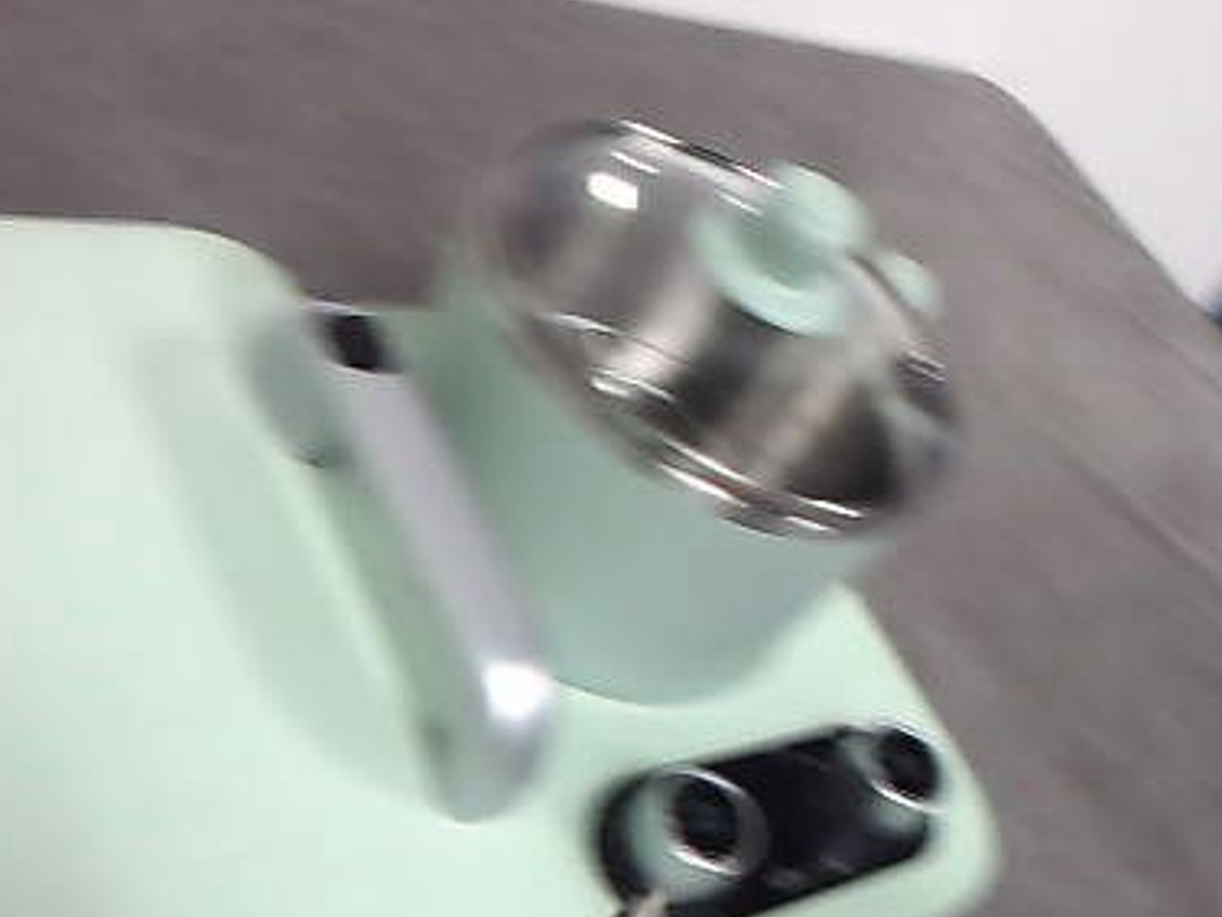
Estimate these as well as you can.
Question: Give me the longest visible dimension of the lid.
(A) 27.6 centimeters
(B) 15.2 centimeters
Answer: B

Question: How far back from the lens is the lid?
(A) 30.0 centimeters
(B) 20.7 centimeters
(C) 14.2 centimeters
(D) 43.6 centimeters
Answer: D

